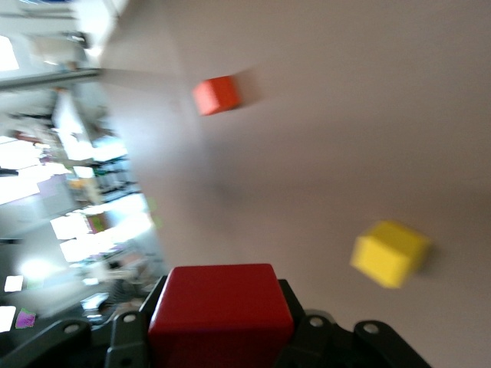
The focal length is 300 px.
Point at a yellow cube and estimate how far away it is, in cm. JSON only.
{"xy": [391, 251], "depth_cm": 30.4}
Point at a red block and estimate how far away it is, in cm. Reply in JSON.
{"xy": [222, 316], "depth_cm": 11.2}
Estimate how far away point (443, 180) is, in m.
0.287
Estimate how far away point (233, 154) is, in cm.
57.4
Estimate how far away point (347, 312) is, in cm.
46.2
